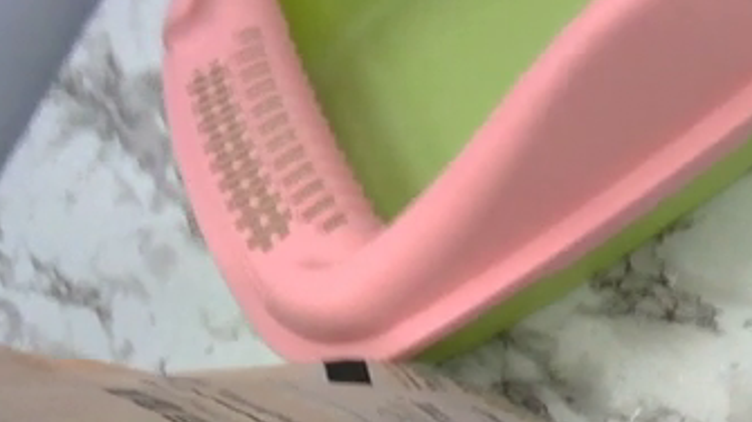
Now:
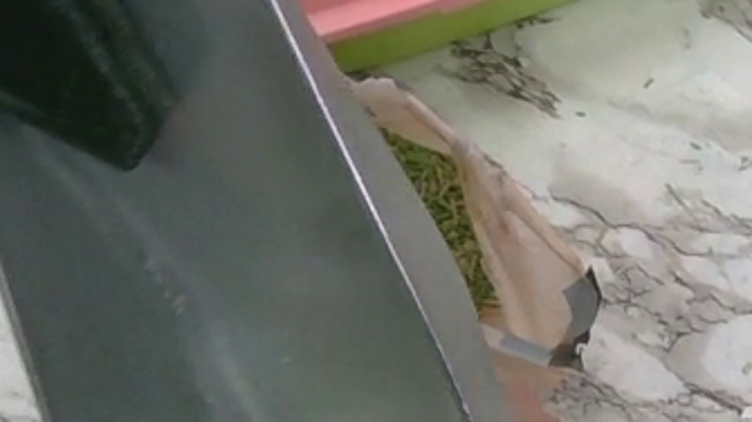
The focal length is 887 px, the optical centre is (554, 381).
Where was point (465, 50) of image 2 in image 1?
[605, 281]
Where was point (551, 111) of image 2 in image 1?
[713, 327]
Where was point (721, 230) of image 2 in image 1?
out of view
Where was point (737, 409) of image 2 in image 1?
out of view
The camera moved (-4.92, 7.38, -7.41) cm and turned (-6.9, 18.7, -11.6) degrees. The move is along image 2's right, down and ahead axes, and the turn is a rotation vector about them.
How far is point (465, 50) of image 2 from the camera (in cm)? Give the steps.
Same point in image 1: (605, 281)
Lens distortion: small
With the camera's turn undone = (605, 281) rotated by (6.9, -18.7, 11.6) degrees = (341, 148)
Disparity in x = 341 - 465 = -124 px
Pixels from centre = 341 - 554 = -213 px
Depth = (focal length · move right - pixels from centre · move ahead) / disparity = (887 · (-4.92) - (-213) · (-7.41)) / (-124) = (-4364.04 - 1578.33) / (-124) = -5942.37 / (-124) = 47.9 cm
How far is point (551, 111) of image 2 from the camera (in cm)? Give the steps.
Same point in image 1: (713, 327)
Lens distortion: small
With the camera's turn undone = (713, 327) rotated by (6.9, -18.7, 11.6) degrees = (441, 223)
Disparity in y = 223 - 111 = 112 px
Pixels from centre = 223 - 381 = -158 px
Depth = (focal length · move down - pixels from centre · move ahead) / disparity = (887 · 7.38 - (-158) · (-7.41)) / 112 = (6546.06 - 1170.78) / 112 = 5375.28 / 112 = 48.0 cm
